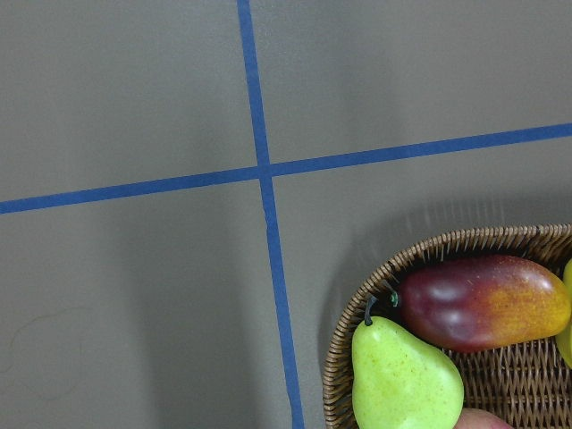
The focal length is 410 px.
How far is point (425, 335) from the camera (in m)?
0.277
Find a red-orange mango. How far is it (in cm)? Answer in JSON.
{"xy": [483, 299], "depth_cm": 26.7}
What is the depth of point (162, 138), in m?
0.337
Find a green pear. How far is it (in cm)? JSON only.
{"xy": [402, 374], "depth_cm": 26.3}
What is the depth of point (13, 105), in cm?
34.1
